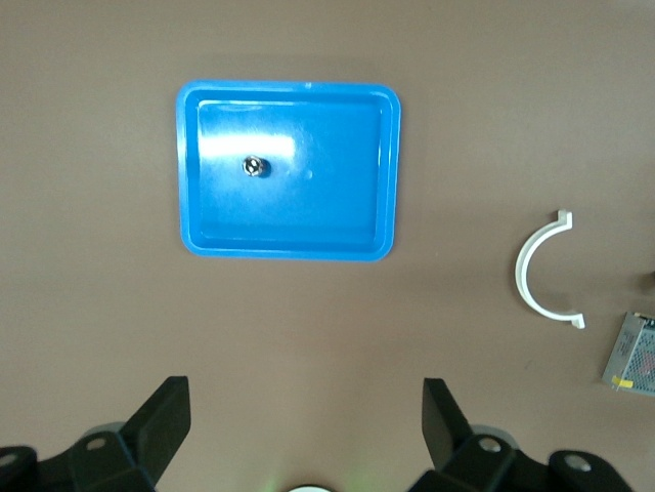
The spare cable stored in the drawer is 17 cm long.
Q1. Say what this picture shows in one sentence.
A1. A robot gripper's view looks down on a brown surface with a blue tray holding a small shiny metal piece, a curved white part, and a perforated metal box at the right edge.

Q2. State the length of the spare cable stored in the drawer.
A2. 17 cm

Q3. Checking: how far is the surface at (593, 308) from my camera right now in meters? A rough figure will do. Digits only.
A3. 0.67

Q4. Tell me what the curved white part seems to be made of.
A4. White plastic

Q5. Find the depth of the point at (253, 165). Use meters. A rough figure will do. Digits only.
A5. 0.58

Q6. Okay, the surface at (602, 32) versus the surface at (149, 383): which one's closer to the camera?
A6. surface at (602, 32)

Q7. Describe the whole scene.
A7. A plain brown surface is seen from above, with a rectangular blue tray in the upper part of the view and a small shiny metal object inside it. To the right are a C-shaped white part and a perforated metal box that is partly cut off. Two black gripper fingers reach in from the bottom corners.

